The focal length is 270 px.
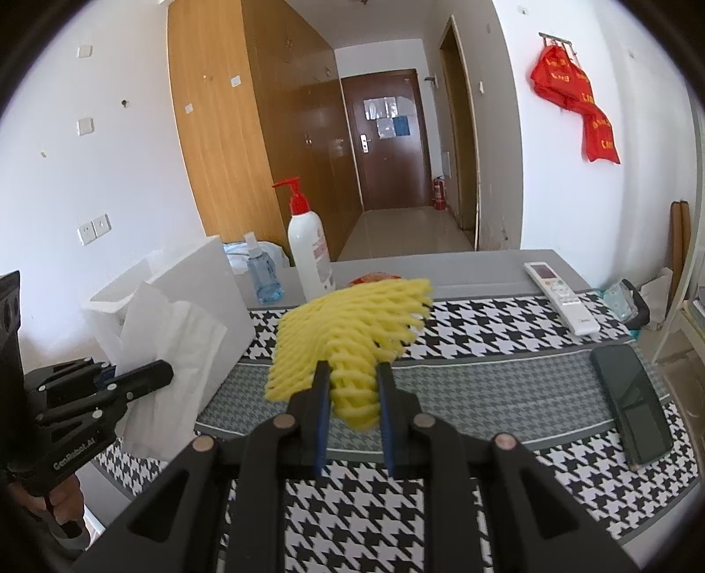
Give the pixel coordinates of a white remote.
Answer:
(559, 295)

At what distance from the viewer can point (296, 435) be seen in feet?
0.250

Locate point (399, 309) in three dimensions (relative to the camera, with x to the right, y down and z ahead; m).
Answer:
(0.022, 0.004, 0.127)

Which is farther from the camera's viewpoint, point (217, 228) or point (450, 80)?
point (450, 80)

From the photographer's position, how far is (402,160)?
3.314 meters

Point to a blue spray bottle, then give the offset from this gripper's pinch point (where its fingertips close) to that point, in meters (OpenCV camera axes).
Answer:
(262, 273), offset (-0.155, -0.081, 0.314)

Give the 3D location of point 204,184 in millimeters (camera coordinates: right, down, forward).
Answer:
(-908, -711, 1365)

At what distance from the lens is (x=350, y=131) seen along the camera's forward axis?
319.7 centimetres

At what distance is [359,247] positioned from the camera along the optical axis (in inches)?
104.05

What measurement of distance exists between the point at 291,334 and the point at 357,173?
381.3 centimetres

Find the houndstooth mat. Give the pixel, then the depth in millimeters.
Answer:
(463, 318), 342 millimeters

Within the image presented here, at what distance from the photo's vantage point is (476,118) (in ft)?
4.664

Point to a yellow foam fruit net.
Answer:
[347,325]

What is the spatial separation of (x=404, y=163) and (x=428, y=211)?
76.6cm

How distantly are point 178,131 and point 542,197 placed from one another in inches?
82.04

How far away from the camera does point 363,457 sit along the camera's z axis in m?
0.207

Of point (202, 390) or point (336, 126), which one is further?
point (336, 126)

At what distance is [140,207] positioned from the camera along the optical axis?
1020mm

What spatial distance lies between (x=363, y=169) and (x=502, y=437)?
12.758 feet

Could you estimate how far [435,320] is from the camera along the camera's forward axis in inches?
13.72

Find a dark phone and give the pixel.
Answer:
(630, 405)

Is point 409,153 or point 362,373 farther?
point 409,153

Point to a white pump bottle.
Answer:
(308,255)
